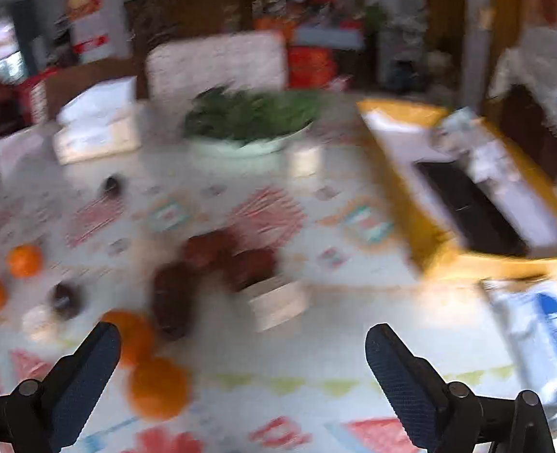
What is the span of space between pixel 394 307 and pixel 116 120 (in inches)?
15.88

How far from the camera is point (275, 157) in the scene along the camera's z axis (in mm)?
345

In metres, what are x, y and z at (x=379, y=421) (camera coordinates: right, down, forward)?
(0.058, 0.103, 0.128)

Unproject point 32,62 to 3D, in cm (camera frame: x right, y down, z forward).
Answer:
(-451.5, -325.4, 350.4)

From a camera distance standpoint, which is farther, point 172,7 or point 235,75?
point 172,7

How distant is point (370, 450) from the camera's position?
4.55 inches

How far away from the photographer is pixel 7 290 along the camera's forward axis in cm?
18.5

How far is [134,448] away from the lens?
4.38 inches

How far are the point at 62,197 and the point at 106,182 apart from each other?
3.46 inches

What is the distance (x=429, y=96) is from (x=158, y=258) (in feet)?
11.263

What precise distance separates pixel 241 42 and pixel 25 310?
0.830 metres

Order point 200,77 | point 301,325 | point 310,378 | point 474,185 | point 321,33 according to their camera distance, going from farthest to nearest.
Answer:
point 321,33, point 200,77, point 474,185, point 301,325, point 310,378

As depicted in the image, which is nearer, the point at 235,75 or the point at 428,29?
the point at 235,75

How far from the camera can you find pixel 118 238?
0.787 ft

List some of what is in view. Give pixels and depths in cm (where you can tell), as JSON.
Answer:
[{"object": "dark plum", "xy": [65, 297], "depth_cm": 16.4}, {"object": "wipes pack", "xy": [547, 331]}, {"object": "yellow box", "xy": [442, 262], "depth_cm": 17.6}]

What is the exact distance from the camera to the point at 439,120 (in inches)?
15.68

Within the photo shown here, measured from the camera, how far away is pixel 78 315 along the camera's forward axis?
0.175 metres

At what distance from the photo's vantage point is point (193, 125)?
0.349 meters
